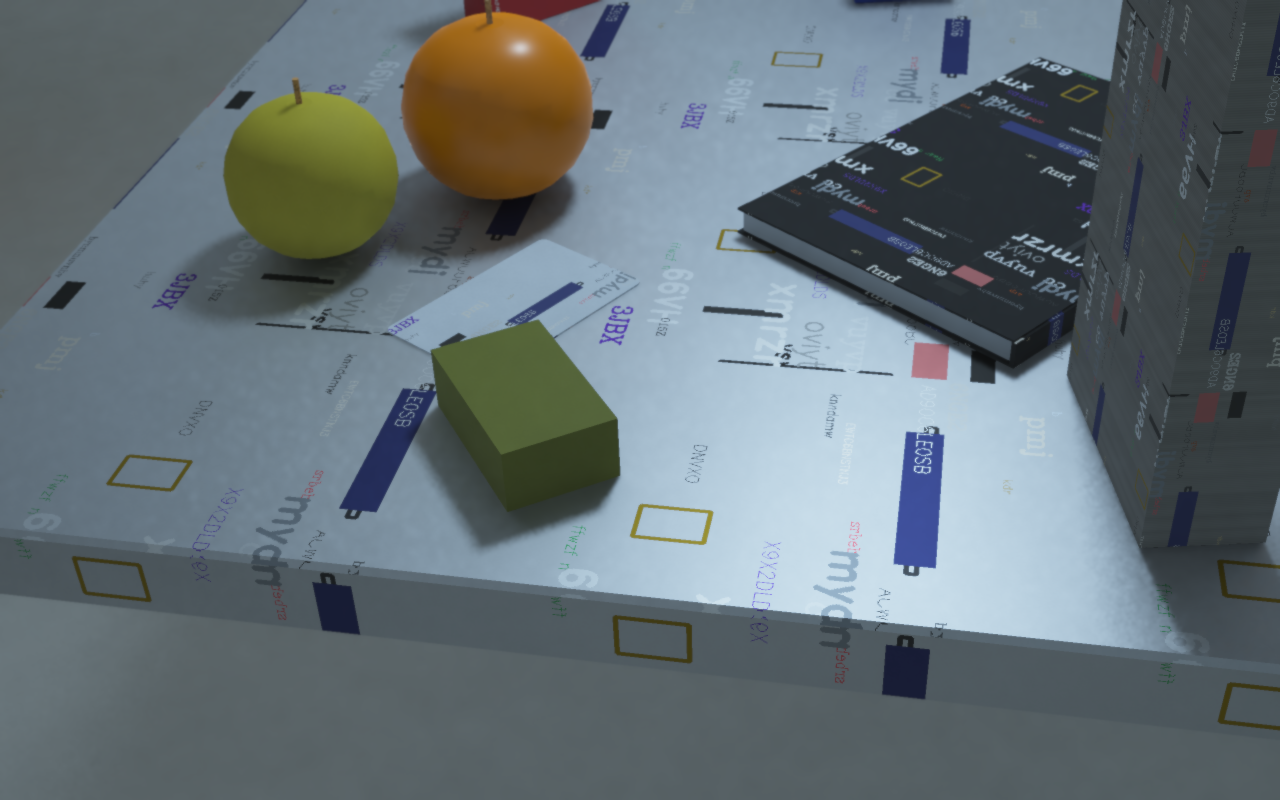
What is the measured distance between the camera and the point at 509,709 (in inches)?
56.63

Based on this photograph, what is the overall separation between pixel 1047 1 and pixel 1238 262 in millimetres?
444

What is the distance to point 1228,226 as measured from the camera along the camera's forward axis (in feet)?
1.379

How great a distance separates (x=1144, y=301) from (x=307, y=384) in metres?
0.288

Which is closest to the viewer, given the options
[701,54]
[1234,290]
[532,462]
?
[1234,290]

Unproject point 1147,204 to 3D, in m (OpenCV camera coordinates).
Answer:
(0.148, -0.057, 0.464)

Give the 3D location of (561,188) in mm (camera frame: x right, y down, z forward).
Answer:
(-34, -91, 686)

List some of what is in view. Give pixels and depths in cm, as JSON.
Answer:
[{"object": "block", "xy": [526, 414], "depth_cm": 51.4}, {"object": "book", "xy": [960, 211], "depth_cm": 63.4}]

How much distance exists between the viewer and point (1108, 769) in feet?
4.457

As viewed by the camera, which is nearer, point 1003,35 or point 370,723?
point 1003,35

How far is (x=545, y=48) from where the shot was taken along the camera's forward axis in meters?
0.642

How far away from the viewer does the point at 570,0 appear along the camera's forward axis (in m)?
0.841

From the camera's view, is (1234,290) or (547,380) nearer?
(1234,290)

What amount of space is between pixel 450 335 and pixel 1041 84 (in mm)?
309

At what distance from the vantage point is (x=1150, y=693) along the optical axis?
45.9 centimetres

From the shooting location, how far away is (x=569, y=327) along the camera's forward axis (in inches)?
23.47

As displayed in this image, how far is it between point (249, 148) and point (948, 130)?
0.296 m

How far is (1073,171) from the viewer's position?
0.658 metres
